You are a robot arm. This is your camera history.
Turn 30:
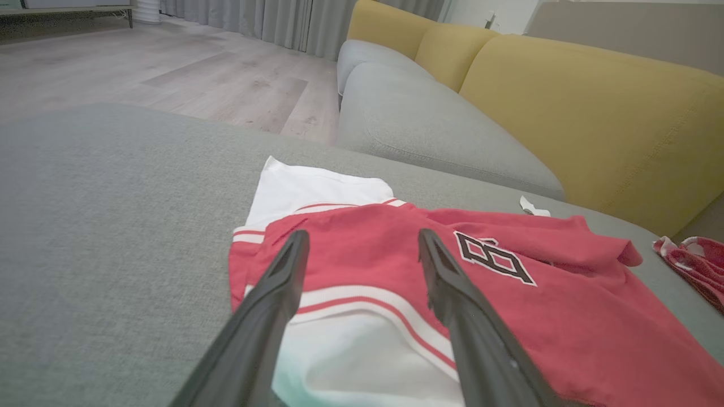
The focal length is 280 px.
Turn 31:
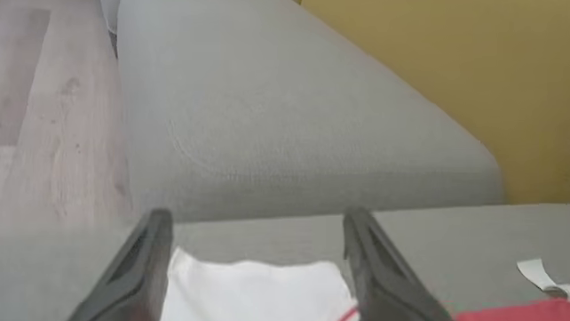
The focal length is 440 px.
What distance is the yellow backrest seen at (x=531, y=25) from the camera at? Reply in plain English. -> It's about 29.7 in away.
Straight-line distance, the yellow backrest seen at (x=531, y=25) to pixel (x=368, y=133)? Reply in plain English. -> Close to 14.1 in.
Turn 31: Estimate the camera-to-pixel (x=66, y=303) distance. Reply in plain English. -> About 10.7 in.
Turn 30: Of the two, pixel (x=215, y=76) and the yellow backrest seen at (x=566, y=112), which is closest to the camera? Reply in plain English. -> The yellow backrest seen at (x=566, y=112) is nearer.
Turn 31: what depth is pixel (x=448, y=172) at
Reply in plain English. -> I'd estimate 25.8 in.
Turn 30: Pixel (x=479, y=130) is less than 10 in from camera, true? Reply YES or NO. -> NO
